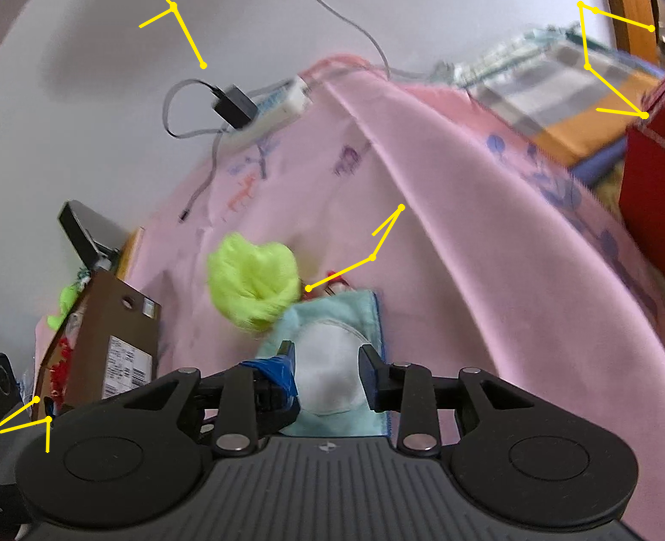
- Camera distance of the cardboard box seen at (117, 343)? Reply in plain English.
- Estimated at 297mm.
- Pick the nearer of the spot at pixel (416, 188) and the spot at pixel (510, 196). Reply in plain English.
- The spot at pixel (510, 196) is closer.
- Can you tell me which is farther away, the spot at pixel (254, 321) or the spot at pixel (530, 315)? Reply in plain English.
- The spot at pixel (254, 321) is more distant.
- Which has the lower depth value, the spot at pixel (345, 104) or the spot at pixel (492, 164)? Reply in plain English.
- Should be the spot at pixel (492, 164).
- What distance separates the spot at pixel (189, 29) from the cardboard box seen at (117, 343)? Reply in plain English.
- It's about 536mm.
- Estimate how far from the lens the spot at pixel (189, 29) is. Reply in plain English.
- 409mm from the camera.
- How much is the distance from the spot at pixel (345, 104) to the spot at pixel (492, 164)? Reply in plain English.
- They're about 241mm apart.
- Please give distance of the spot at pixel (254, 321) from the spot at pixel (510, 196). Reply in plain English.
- About 201mm.
